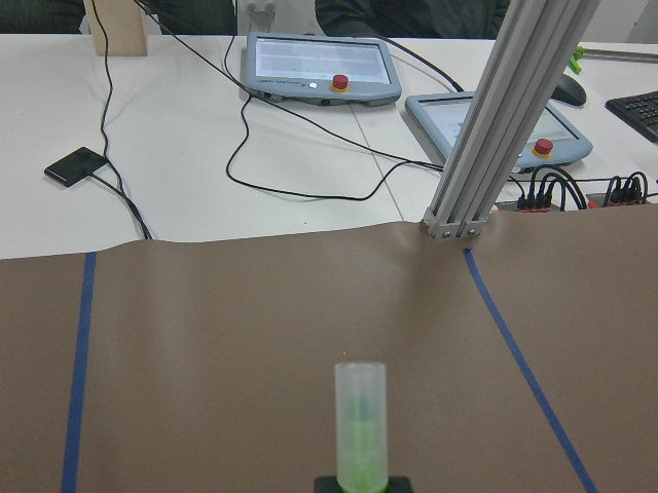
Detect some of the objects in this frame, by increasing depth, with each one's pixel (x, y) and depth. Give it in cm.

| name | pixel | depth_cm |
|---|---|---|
| aluminum profile post | [536, 41] | 38.6 |
| small black box | [81, 162] | 70.7 |
| wooden block | [123, 22] | 88.4 |
| black keyboard | [640, 112] | 101.8 |
| black computer mouse | [568, 90] | 102.6 |

